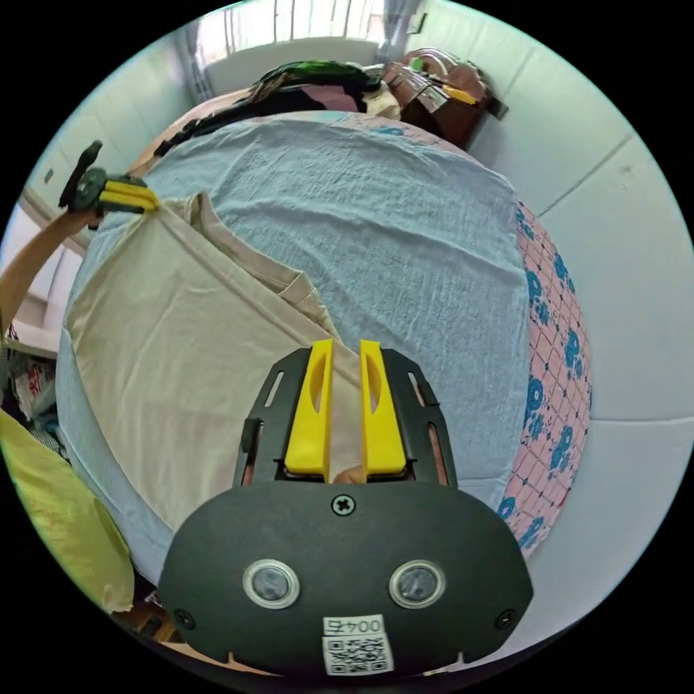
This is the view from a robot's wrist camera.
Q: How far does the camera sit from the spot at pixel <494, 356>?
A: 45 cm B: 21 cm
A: B: 21 cm
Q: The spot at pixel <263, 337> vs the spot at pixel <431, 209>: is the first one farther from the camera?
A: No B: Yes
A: A: No
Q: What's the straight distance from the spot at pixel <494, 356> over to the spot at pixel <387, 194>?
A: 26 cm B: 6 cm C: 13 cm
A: A: 26 cm
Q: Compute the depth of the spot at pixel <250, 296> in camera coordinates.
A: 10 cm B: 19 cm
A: B: 19 cm
